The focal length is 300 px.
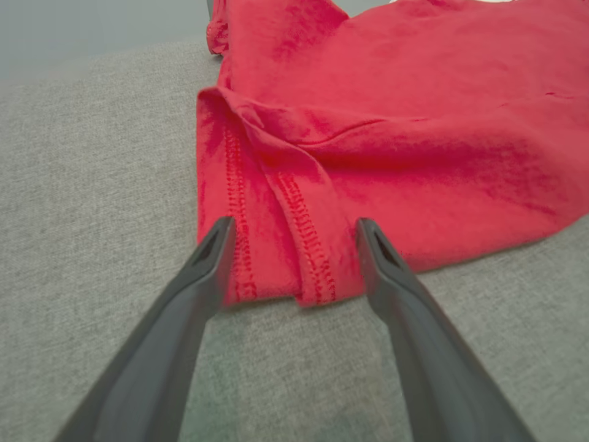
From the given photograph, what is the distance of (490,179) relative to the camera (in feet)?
0.406

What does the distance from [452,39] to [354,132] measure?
135 mm

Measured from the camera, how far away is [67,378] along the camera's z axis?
0.091 m

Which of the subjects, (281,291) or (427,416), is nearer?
(427,416)

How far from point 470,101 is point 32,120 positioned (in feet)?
0.834

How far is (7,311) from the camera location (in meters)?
0.102

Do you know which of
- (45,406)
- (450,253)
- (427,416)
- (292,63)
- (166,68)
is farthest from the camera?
(166,68)

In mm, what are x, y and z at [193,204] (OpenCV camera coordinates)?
(-44, -8, 130)

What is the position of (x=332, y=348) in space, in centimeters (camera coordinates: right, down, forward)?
(1.2, 4.1, 9.8)

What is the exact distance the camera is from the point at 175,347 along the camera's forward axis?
0.065 metres

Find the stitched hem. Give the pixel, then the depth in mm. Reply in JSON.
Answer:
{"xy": [313, 254], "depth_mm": 101}

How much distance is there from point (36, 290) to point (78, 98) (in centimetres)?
14.1

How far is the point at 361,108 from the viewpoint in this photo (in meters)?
0.152

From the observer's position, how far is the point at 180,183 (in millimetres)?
137

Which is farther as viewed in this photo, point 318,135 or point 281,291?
point 318,135

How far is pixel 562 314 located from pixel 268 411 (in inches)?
4.19

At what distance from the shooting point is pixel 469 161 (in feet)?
0.406

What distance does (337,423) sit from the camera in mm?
87
